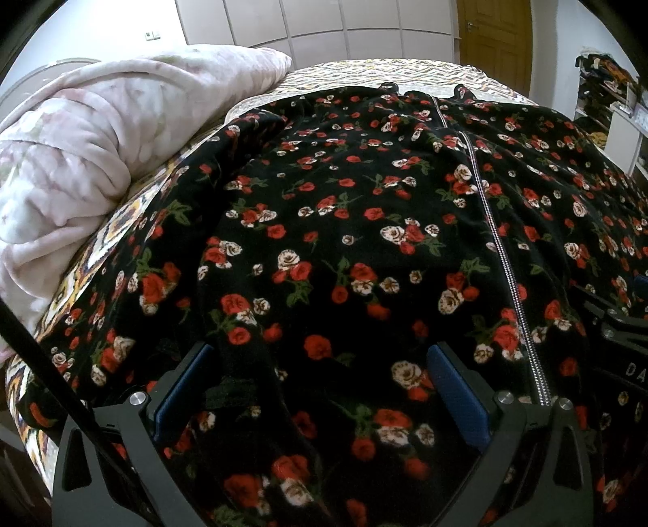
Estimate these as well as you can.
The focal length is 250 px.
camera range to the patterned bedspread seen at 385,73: 625 millimetres
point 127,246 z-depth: 151 millimetres
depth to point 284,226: 163 millimetres
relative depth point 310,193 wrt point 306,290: 53 millimetres
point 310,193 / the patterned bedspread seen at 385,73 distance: 787 millimetres
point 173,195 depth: 130 millimetres
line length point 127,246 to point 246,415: 159 millimetres
